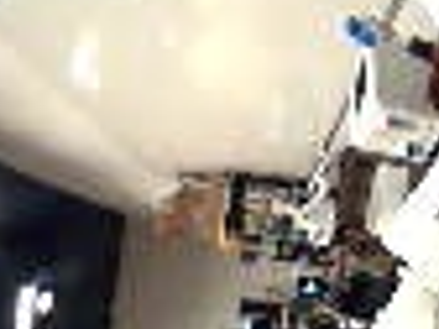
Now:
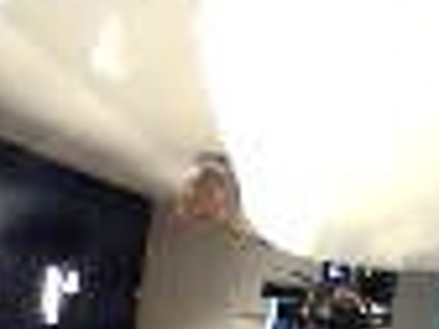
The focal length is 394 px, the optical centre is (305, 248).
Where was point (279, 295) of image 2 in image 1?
[257, 310]
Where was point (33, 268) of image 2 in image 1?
[8, 286]
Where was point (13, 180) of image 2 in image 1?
out of view
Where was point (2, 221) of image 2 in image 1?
out of view
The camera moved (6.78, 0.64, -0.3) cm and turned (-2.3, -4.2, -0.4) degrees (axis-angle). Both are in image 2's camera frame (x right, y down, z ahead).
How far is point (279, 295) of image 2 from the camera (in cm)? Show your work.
Match in image 1: (257, 310)
Lens distortion: small
Corrected for the turn = (257, 310) rotated by (2.3, 4.2, 0.4) degrees = (286, 293)
Disparity in x = 286 - 279 = 7 px, too small to triangulate
Estimated depth ≈ 544.0 cm
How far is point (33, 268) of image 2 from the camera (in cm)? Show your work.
Match in image 1: (8, 286)
Lens distortion: too large to triangulate
Estimated depth ≈ 367.7 cm
